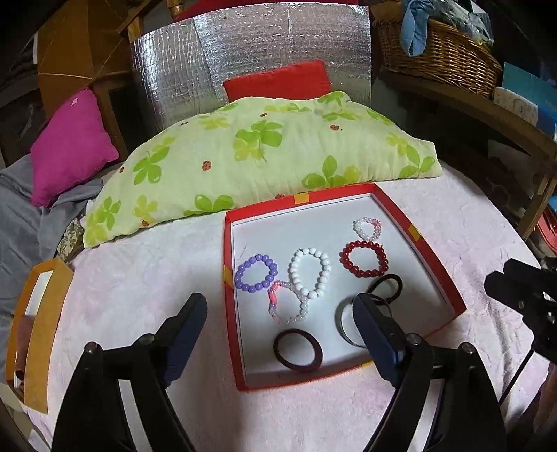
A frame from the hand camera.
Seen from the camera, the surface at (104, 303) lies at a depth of 26 cm.
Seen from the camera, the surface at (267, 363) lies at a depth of 19 cm.
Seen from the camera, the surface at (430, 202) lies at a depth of 35 cm.
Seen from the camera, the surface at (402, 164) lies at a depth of 38 cm.
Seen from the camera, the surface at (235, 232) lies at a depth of 34 cm.
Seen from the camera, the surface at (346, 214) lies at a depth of 33 cm.
